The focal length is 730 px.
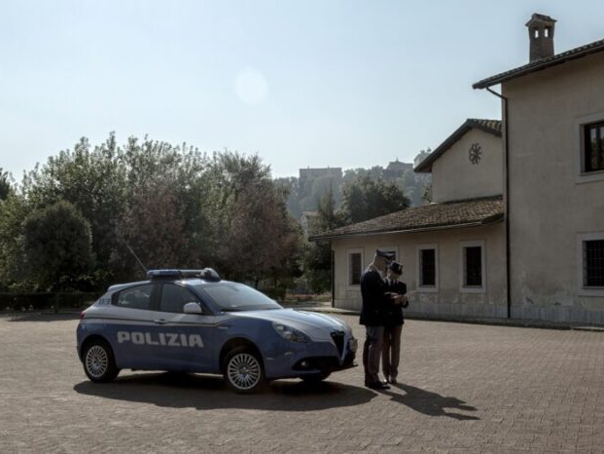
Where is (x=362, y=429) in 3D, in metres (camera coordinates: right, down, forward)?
(0.60, 2.01, 7.30)

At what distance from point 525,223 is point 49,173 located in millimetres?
28879

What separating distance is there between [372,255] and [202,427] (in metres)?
25.8

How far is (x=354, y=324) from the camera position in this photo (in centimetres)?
2365

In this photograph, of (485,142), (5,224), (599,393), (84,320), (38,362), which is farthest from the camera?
(5,224)

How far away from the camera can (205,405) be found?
28.9ft

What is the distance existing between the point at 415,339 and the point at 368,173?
4691 cm

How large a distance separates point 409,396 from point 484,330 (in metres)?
12.2

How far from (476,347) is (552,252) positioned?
31.5 ft

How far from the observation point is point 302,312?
10500mm

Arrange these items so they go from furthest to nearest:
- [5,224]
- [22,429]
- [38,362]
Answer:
1. [5,224]
2. [38,362]
3. [22,429]

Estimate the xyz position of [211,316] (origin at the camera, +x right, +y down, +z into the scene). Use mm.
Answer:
(-1231, 1211, 9995)

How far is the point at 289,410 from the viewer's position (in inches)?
331

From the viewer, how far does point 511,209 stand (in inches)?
1015

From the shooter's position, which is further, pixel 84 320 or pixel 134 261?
pixel 134 261

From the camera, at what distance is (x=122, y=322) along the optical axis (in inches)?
423

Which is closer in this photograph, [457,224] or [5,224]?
[457,224]

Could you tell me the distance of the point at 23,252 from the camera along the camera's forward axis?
35.8m

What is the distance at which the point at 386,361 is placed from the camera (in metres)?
10.5

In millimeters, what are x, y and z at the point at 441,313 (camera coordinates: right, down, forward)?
(5409, 3348, 28552)

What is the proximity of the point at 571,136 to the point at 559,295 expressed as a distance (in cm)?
511

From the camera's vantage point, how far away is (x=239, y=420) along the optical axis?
7814 mm
